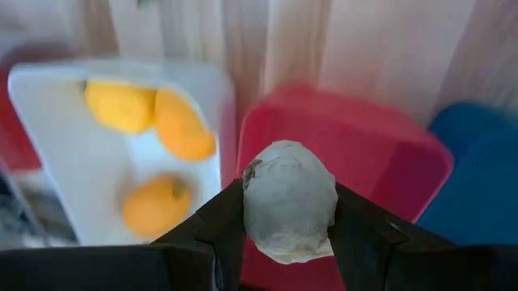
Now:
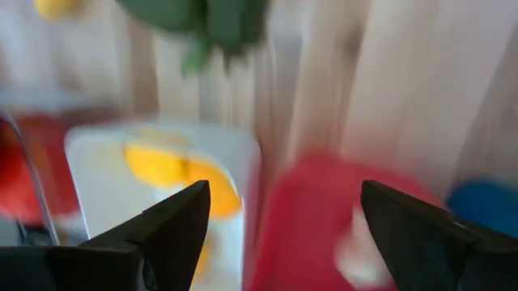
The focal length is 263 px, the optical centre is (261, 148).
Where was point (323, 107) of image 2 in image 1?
[299, 32]
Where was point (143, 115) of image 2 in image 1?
[102, 55]
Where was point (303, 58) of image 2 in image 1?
out of view
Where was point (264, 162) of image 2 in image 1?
[239, 101]
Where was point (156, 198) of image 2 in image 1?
[130, 148]
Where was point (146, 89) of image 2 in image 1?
[101, 23]
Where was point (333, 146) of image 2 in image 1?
[311, 77]
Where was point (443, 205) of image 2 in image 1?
[424, 131]
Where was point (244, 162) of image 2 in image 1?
[215, 95]
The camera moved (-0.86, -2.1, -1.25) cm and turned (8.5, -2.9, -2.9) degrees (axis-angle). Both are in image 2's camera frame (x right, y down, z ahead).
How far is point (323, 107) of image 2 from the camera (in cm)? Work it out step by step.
Same point in image 1: (299, 32)
Lens distortion: small
Corrected for the turn = (299, 32) rotated by (-8.5, 2.9, 2.9) degrees = (315, 78)
Parallax in y = 78 − 107 = -29 px
Pixels from centre = 78 − 148 = -70 px
Depth = (focal length × move down − pixels from centre × move ahead) / parallax = (263 × (-2.1) − (-70) × (-1.25)) / (-29) = (-552.3 − 87.5) / (-29) = -639.8 / (-29) = 22.1 cm
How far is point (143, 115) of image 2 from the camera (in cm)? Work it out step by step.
Same point in image 1: (102, 55)
Lens distortion: small
Corrected for the turn = (102, 55) rotated by (-8.5, 2.9, 2.9) degrees = (129, 92)
Parallax in y = 92 − 115 = -23 px
Pixels from centre = 92 − 148 = -56 px
Depth = (focal length × move down − pixels from centre × move ahead) / parallax = (263 × (-2.1) − (-56) × (-1.25)) / (-23) = (-552.3 − 70) / (-23) = -622.3 / (-23) = 27.1 cm
